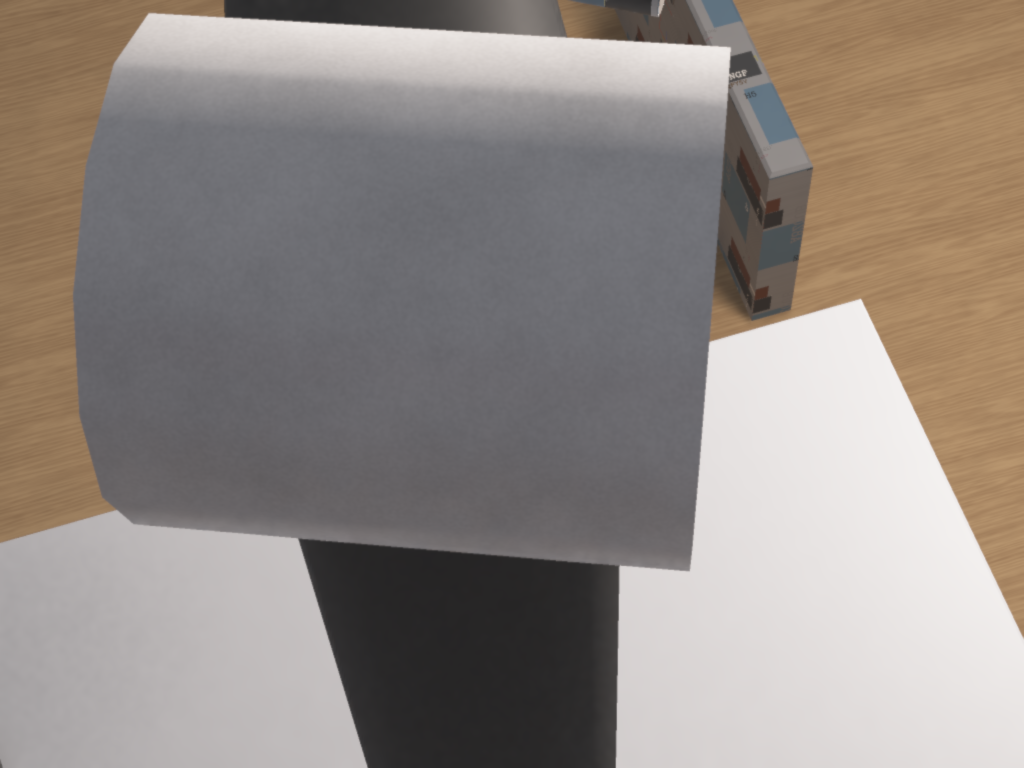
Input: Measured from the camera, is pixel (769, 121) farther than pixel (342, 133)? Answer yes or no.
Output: yes
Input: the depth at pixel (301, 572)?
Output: about 963 mm
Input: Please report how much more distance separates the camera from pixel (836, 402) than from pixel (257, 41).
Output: about 684 mm
